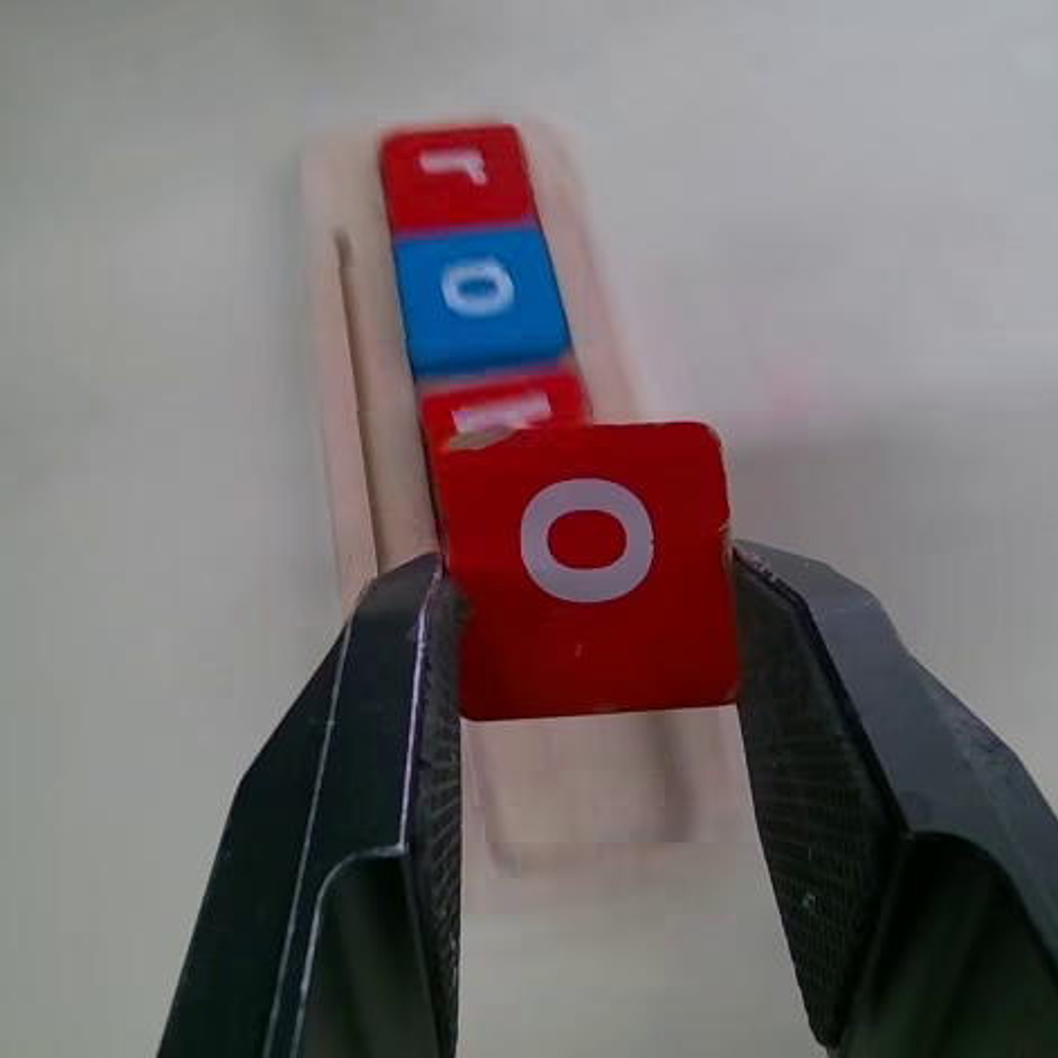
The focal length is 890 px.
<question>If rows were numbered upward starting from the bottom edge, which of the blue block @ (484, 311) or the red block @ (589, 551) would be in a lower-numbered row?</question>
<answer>the red block</answer>
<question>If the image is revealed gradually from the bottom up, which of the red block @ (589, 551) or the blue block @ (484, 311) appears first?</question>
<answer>the red block</answer>
